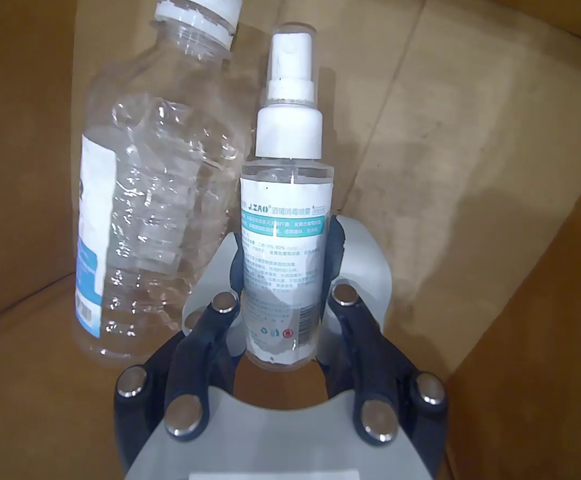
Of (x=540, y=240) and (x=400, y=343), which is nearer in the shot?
(x=540, y=240)

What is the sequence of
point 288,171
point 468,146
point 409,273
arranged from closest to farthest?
point 288,171 < point 468,146 < point 409,273

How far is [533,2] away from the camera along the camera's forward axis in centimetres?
9.1

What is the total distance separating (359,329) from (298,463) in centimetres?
3.7

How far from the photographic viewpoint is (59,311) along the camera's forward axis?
0.159 m

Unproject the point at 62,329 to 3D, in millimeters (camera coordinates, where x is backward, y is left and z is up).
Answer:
(-148, 137, -54)

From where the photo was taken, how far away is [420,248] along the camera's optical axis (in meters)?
0.145

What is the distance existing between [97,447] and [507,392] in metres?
0.197

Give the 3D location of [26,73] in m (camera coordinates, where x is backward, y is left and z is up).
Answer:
(-0.121, 0.136, 0.086)

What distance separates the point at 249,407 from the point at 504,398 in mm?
145

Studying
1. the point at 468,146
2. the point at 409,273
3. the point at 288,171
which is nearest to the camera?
the point at 288,171

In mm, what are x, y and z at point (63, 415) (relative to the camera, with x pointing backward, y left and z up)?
(-110, 104, -81)

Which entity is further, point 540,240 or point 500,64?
point 540,240

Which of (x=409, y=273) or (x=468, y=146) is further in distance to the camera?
(x=409, y=273)

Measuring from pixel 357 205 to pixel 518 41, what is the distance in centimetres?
10.2

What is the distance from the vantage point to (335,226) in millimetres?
115

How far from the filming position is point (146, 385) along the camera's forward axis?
0.214 feet

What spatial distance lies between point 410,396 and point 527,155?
0.129 metres

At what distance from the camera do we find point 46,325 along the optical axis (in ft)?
0.481

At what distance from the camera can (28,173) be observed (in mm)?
140

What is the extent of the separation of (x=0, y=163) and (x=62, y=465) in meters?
0.147

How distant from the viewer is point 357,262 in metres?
0.098

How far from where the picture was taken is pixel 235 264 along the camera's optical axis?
0.362 feet
